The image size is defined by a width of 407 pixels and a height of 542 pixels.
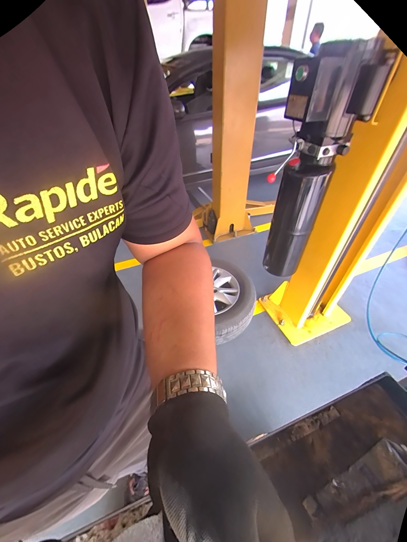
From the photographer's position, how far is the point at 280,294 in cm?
146.0

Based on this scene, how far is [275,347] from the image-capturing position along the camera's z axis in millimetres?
1303

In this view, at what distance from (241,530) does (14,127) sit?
24.4cm

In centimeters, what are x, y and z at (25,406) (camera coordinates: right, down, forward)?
(-15.8, 12.1, 19.1)

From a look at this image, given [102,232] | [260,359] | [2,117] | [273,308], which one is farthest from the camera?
[273,308]

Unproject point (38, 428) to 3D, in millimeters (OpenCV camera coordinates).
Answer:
(-159, 151, 206)

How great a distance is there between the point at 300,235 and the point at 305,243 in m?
0.042

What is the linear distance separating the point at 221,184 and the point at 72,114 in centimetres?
192.2

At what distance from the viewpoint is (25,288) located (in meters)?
0.152

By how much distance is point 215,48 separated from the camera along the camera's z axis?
1.358m

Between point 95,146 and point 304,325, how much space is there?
1.518m

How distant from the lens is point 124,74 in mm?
145

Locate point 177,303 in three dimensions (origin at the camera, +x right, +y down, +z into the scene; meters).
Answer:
(-0.029, 0.036, 0.236)

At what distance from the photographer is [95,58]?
134mm

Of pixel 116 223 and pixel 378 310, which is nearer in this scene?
pixel 116 223

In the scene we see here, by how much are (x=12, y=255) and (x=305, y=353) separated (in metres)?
1.397

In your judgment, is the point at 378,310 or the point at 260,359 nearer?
the point at 260,359

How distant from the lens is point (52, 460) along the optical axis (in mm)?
250

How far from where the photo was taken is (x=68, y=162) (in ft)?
0.471

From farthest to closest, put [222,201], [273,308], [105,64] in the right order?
1. [222,201]
2. [273,308]
3. [105,64]

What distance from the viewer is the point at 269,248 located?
3.571 ft

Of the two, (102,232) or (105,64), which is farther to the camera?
(102,232)

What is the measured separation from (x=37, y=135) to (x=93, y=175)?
0.036 meters
